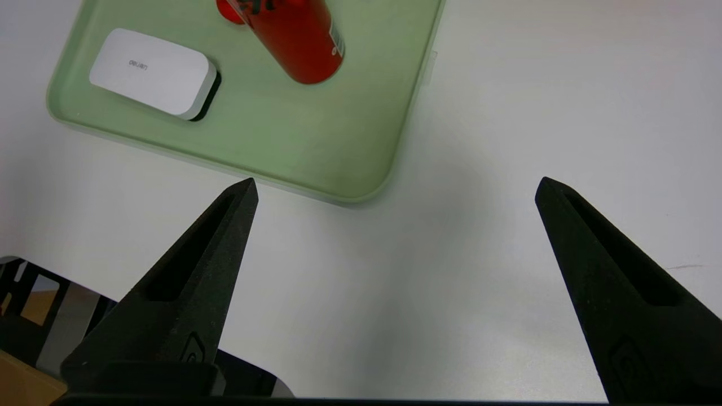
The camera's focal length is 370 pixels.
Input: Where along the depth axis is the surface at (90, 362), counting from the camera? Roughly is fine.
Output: 0.06 metres
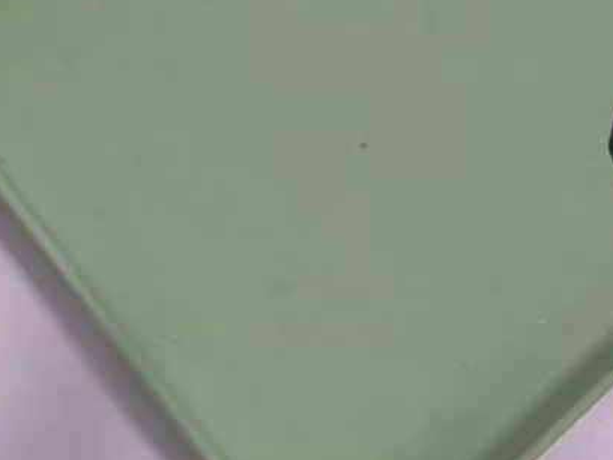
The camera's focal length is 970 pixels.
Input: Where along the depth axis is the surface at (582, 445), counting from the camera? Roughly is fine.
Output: 0.26 metres
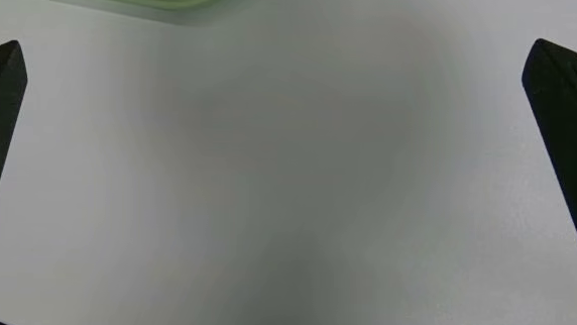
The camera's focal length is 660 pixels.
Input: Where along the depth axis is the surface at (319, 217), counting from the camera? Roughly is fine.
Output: 0.25 metres
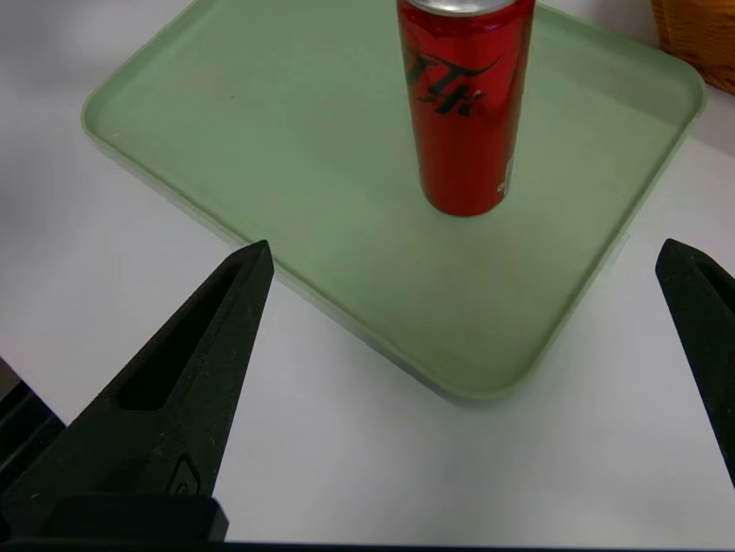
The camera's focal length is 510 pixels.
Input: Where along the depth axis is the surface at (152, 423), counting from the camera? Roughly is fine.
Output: 0.07 metres
